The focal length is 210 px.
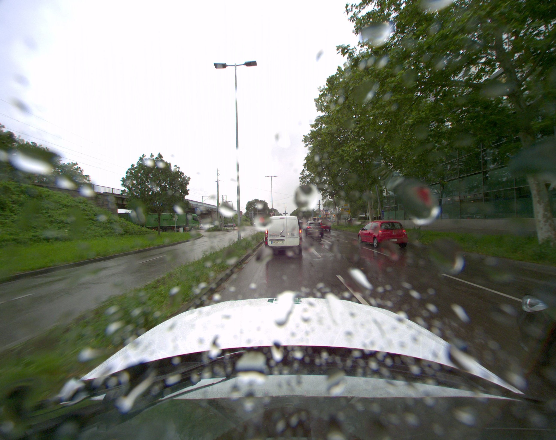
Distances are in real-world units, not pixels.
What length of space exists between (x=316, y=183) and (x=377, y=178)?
14.8 meters

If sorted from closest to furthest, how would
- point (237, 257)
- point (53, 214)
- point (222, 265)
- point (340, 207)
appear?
1. point (222, 265)
2. point (237, 257)
3. point (53, 214)
4. point (340, 207)

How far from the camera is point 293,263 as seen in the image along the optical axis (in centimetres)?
888

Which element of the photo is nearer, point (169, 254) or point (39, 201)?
point (169, 254)

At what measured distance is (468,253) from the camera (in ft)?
27.9

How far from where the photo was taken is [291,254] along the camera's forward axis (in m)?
8.90

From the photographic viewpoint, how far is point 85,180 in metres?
60.1

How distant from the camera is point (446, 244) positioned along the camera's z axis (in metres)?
10.1

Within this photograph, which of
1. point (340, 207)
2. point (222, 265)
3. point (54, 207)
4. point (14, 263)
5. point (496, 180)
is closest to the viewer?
point (222, 265)

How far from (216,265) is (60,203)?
2517 centimetres

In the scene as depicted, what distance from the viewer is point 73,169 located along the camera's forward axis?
60599 mm

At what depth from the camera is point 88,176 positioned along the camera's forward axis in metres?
60.4

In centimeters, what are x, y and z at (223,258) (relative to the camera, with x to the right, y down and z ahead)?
(-196, 132, 695)

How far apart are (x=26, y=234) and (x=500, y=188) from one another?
36.2 meters

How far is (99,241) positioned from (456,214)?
146 ft

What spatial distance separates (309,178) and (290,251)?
30240 mm

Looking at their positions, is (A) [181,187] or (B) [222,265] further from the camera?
(A) [181,187]

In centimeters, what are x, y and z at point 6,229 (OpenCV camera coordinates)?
(-1822, 70, 1377)

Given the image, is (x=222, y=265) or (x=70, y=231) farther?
(x=70, y=231)

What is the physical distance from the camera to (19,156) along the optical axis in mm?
10811

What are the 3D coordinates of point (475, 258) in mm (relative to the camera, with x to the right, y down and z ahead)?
(7357, 1497, 7890)

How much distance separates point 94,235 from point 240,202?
596 inches

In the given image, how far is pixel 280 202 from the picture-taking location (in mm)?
9042
